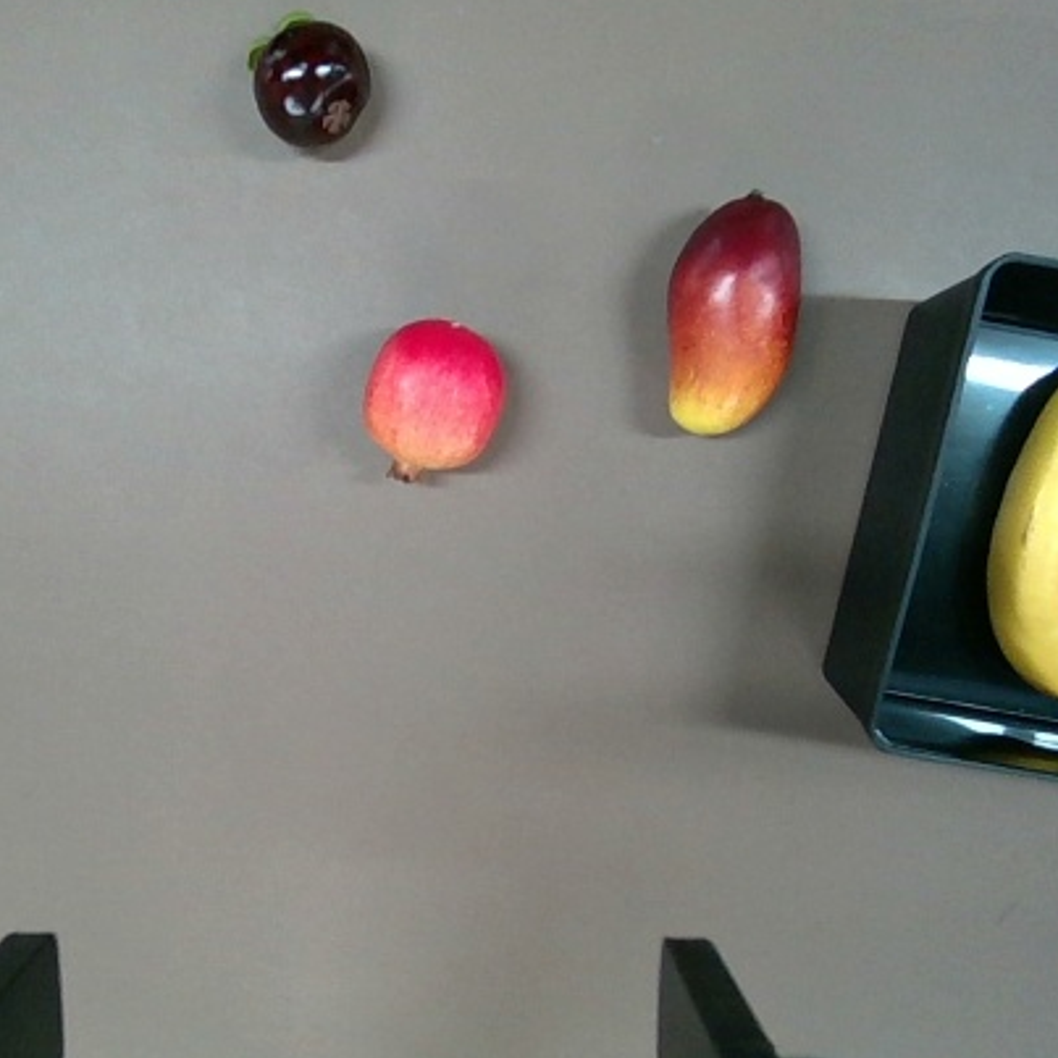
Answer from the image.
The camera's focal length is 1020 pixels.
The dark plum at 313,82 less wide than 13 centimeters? Yes
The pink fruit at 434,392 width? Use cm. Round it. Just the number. 7
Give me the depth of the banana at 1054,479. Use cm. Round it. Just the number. 53
